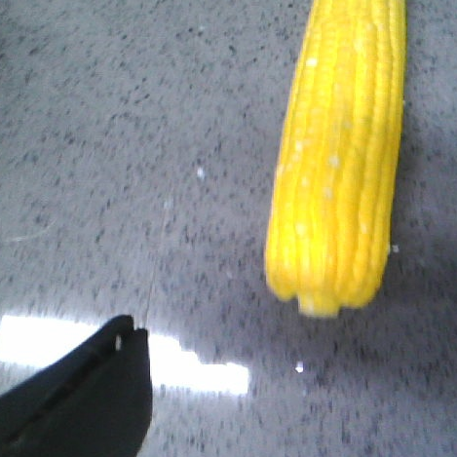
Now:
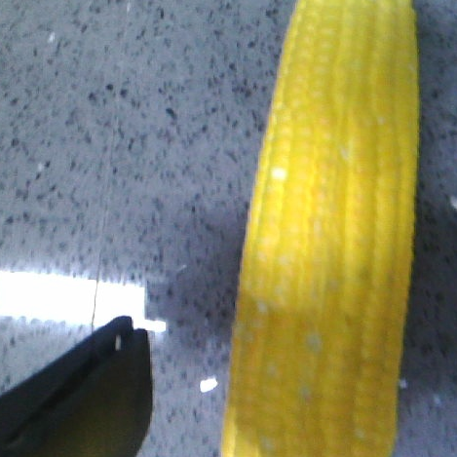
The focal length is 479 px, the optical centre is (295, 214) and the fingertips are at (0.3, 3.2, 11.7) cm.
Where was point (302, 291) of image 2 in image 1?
[326, 130]
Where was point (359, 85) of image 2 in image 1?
[365, 4]
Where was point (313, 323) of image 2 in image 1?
[333, 150]
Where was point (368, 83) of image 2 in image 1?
[371, 3]
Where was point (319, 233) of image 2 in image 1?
[337, 92]
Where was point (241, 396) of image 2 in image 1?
[281, 207]
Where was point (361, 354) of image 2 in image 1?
[365, 175]
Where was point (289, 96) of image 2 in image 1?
[319, 17]
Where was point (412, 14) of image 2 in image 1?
out of view
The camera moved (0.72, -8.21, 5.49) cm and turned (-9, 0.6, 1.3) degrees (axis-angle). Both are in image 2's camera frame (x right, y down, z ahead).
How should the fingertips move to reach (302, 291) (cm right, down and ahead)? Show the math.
In image 1: (326, 130)
Lens distortion: small
Without the rotation = (326, 130) rotated by (9, -0.6, -1.3) degrees = (319, 49)
Shift in y = 49 - 291 = -242 px
Pixels from centre = 49 - 214 = -165 px
Depth = (focal length · move down - pixels from centre · move ahead) / shift = (479 · (-8.21) - (-165) · 5.49) / (-242) = (-3932.59 - (-905.85)) / (-242) = -3026.74 / (-242) = 12.5 cm
Right of the camera = (x - centre x) · depth / focal length = (302 - 295) · 12.5 / 479 = 0.2 cm
Down from the camera = (y - centre y) · depth / focal length = (291 - 214) · 12.5 / 479 = 2.0 cm
Offset = (right, down, depth) - fingertips = (0.2, 2.0, 12.5) - (0.3, 3.2, 11.7) = (-0.1, -1.2, 0.8) cm
Is that point where the fingertips would close? maybe
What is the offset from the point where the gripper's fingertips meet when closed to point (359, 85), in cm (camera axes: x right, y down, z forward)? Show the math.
In image 1: (365, 4)
Lens distortion: small
Without the rotation = (365, 4) rotated by (9, -0.6, -1.3) degrees = (360, -94)
Shift in y = -94 - 85 = -179 px
Pixels from centre = -94 - 214 = -308 px
Depth = (focal length · move down - pixels from centre · move ahead) / shift = (479 · (-8.21) - (-308) · 5.49) / (-179) = (-3932.59 - (-1690.92)) / (-179) = -2241.67 / (-179) = 12.5 cm
Right of the camera = (x - centre x) · depth / focal length = (359 - 295) · 12.5 / 479 = 1.7 cm
Down from the camera = (y - centre y) · depth / focal length = (85 - 214) · 12.5 / 479 = -3.4 cm
Offset = (right, down, depth) - fingertips = (1.7, -3.4, 12.5) - (0.3, 3.2, 11.7) = (1.4, -6.6, 0.8) cm
Is that point where the fingertips would close? no
